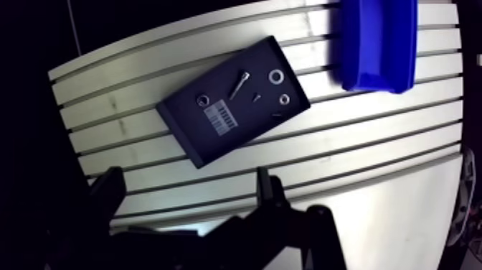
Q1. Suppose a life-size photo of the black tray located at (243, 118) is scaled to the real-world size of the white label located at (223, 122). Does it get enlarged?
A1. no

Q2. Where would you grab the blue bin located at (379, 21), its right or left side, to pull it in toward the middle of the image?
A2. left

